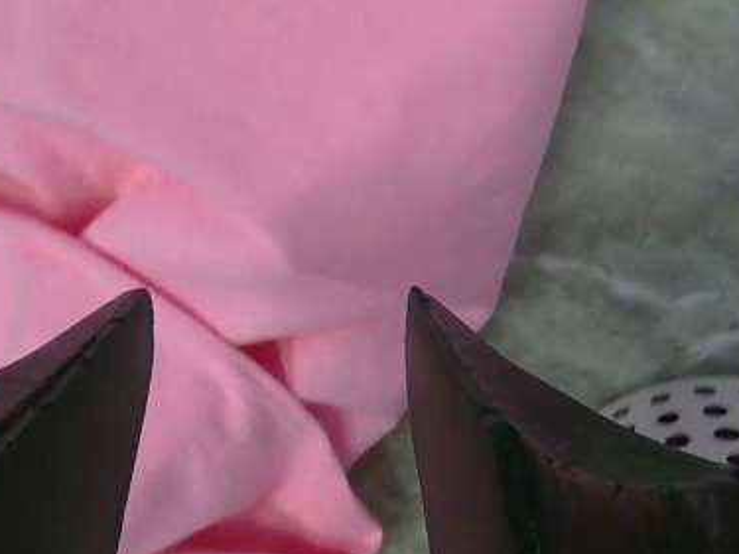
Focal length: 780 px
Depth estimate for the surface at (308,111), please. approximately 0.170 m
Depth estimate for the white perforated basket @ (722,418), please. approximately 0.207 m
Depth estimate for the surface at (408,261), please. approximately 0.187 m
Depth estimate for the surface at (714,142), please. approximately 0.206 m
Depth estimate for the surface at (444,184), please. approximately 0.178 m
